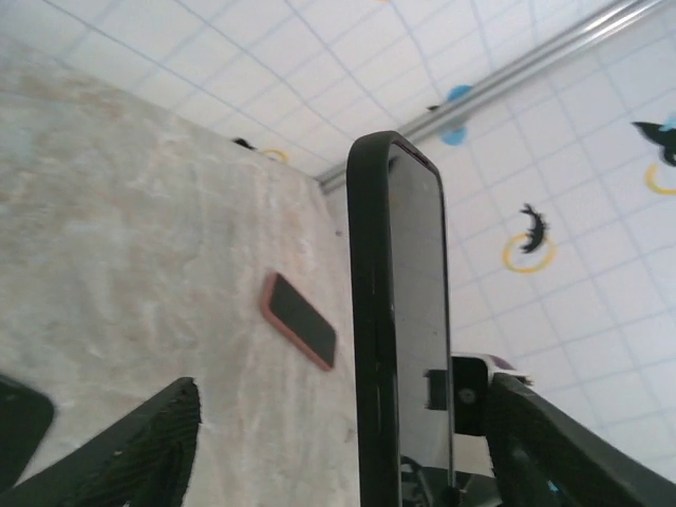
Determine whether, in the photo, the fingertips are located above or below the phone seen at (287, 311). below
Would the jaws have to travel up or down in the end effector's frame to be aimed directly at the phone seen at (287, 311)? down
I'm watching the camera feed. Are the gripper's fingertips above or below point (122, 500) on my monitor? above
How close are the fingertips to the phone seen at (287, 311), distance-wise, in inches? 17.4 inches
